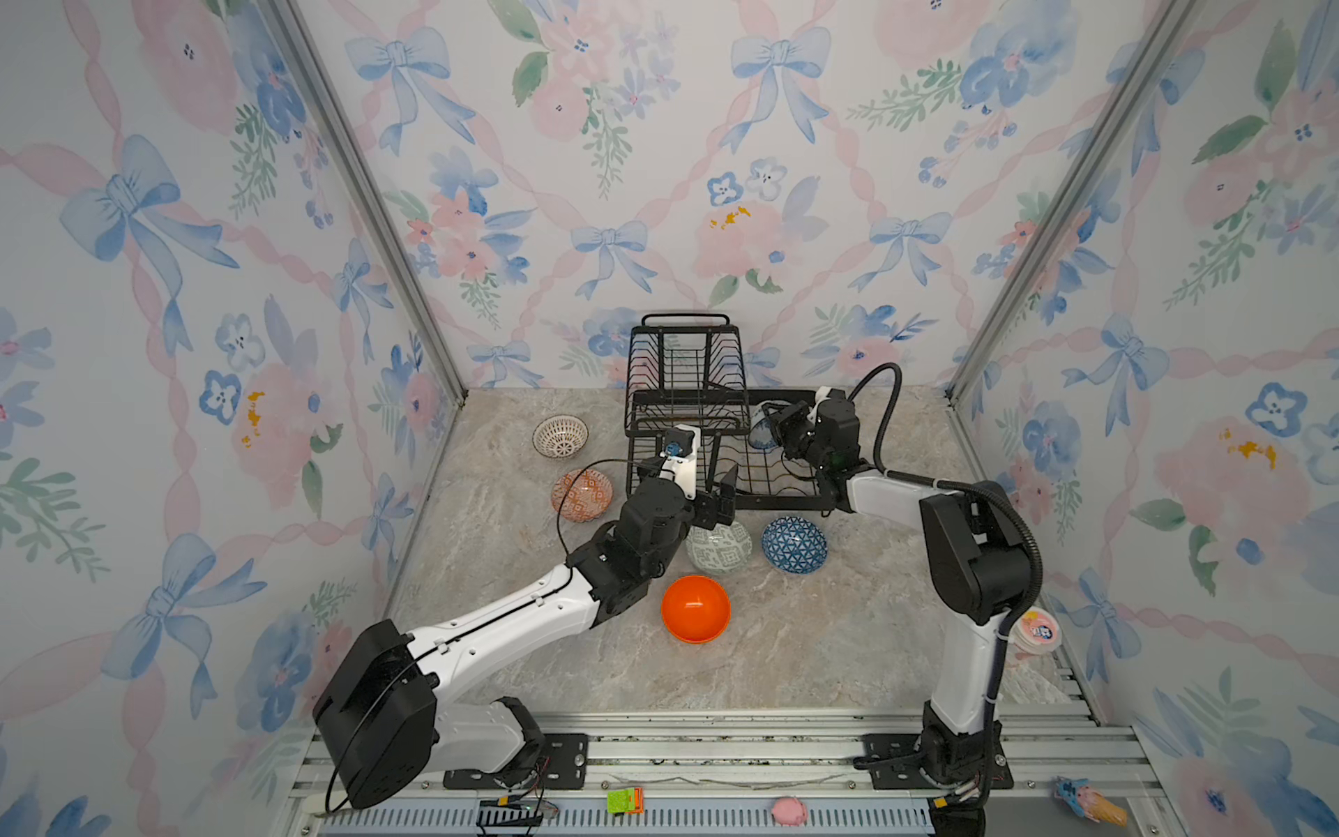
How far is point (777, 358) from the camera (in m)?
1.196
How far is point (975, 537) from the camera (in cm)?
54.9
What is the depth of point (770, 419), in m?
0.893
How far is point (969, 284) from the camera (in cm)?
104.3
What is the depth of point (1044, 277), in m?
0.976
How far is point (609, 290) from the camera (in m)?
1.055
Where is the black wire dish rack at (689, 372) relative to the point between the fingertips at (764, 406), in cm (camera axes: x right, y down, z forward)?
-14.2, -6.5, 0.2
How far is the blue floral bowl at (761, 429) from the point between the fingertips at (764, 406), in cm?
4.6
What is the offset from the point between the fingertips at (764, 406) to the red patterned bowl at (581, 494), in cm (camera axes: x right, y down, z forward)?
-35.5, 17.2, 4.8
